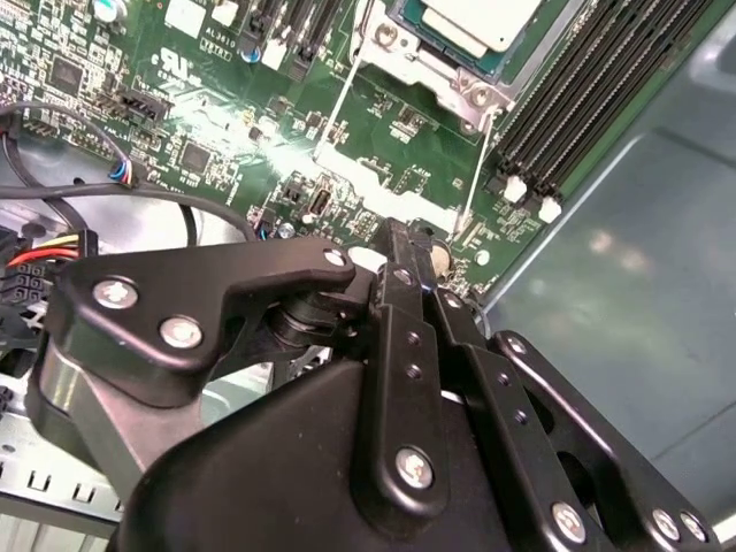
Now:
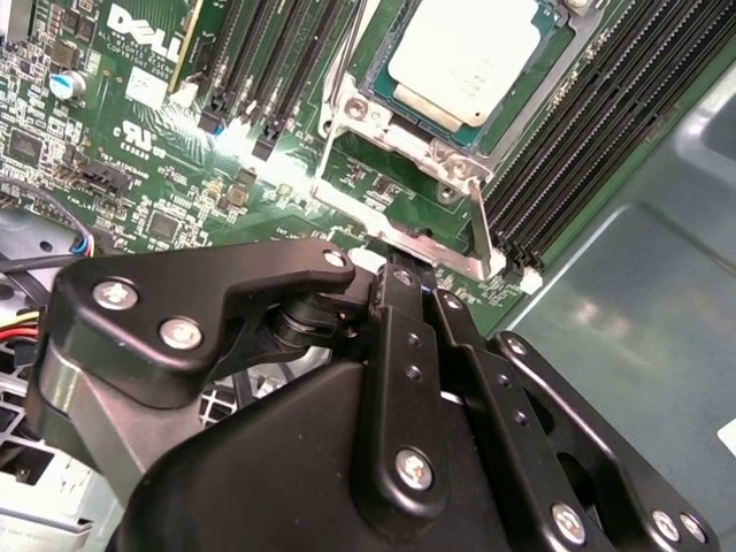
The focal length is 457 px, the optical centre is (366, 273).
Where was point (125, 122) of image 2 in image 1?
[163, 49]
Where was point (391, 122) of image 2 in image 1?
[419, 49]
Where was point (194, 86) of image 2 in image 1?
[234, 6]
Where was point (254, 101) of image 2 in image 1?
[289, 26]
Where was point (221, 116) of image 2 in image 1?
[258, 39]
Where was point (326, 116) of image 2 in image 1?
[355, 44]
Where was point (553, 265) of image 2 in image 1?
[572, 195]
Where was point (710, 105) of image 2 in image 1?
[723, 33]
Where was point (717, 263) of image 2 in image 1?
[733, 168]
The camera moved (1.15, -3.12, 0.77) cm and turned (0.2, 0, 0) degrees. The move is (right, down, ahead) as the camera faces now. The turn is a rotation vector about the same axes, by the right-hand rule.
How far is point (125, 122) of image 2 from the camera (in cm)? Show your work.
Same point in image 1: (163, 49)
Lens distortion: small
Without the rotation = (163, 49) rotated by (-0.2, 0, 0) degrees = (163, 51)
Disparity in y = 51 - 122 = -71 px
Pixels from centre = 51 - 273 = -222 px
Depth = (focal length * move down - pixels from centre * move ahead) / disparity = (457 * (-3.12) - (-222) * 0.77) / (-71) = (-1425.84 - (-170.94)) / (-71) = -1254.9 / (-71) = 17.7 cm
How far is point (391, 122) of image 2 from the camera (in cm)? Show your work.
Same point in image 1: (419, 49)
Lens distortion: small
Without the rotation = (419, 49) rotated by (-0.2, 0, 0) degrees = (419, 51)
Disparity in y = 51 - 122 = -71 px
Pixels from centre = 51 - 273 = -222 px
Depth = (focal length * move down - pixels from centre * move ahead) / disparity = (457 * (-3.12) - (-222) * 0.77) / (-71) = (-1425.84 - (-170.94)) / (-71) = -1254.9 / (-71) = 17.7 cm
